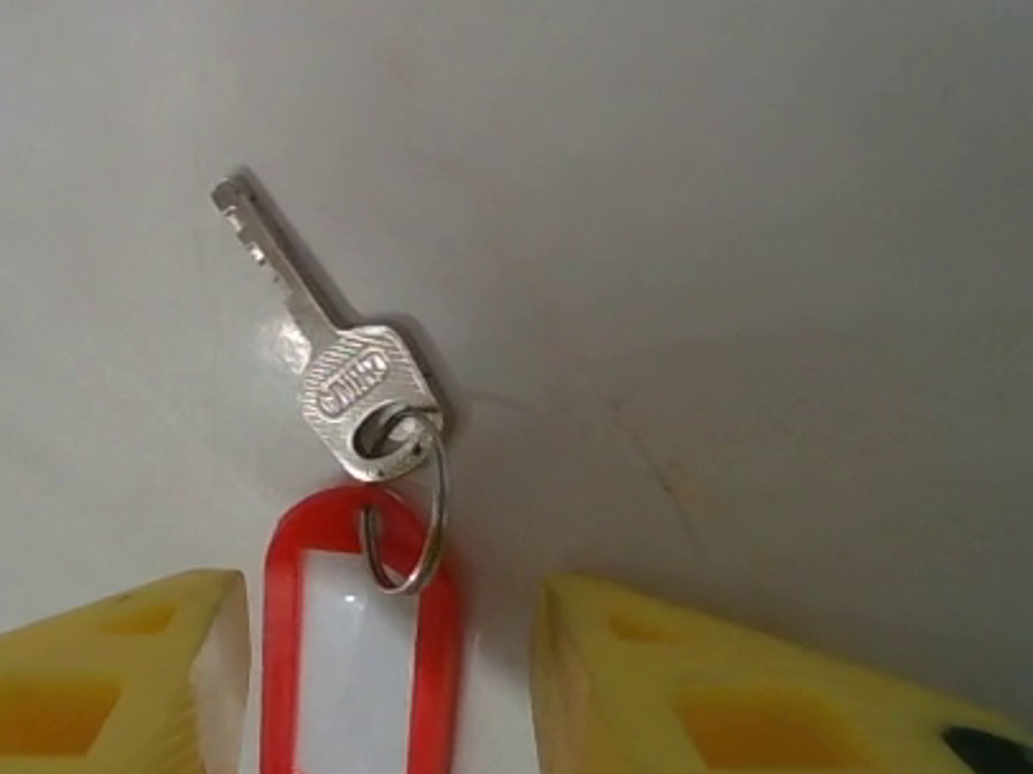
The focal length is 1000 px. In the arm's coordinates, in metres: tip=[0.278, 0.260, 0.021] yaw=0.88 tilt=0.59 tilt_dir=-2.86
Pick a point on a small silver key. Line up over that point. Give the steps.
Small silver key: at (324, 332)
Where the gripper would land: (422, 588)
Gap right in the picture ≈ -0.013 m
Gap up in the picture ≈ 0.024 m
Picture right, in the arm's axes = (cos(yaw), sin(yaw)) = (cos(0.88), sin(0.88)) = (0.637, 0.771)
Picture up, in the arm's axes = (-sin(yaw), cos(yaw)) = (-0.771, 0.637)
Move = gap right × picture right + gap up × picture up = -0.013 × (0.637, 0.771) + 0.024 × (-0.771, 0.637) = (-0.027, 0.005) m
Target = tip + move = (0.278, 0.260) + (-0.027, 0.005) = (0.251, 0.265) m
Distance to move = √((-0.027)² + 0.005²) = 0.027 m
Lined up before the move (within 0.02 m)? 0.027 ≥ 0.02, so no
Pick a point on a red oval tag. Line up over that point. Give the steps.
Red oval tag: at (362, 681)
Where the gripper would land: (422, 588)
Gap right in the picture ≈ -0.007 m
Gap up in the picture ≈ -0.011 m
Picture right, in the arm's axes = (cos(yaw), sin(yaw)) = (cos(0.88), sin(0.88)) = (0.637, 0.771)
Picture up, in the arm's axes = (-sin(yaw), cos(yaw)) = (-0.771, 0.637)
Move = gap right × picture right + gap up × picture up = -0.007 × (0.637, 0.771) + (-0.011) × (-0.771, 0.637) = (0.004, -0.012) m
Target = tip + move = (0.278, 0.260) + (0.004, -0.012) = (0.282, 0.248) m
Distance to move = √(0.004² + (-0.012)²) = 0.013 m
Lined up before the move (within 0.02 m)? 0.013 < 0.02, so yes
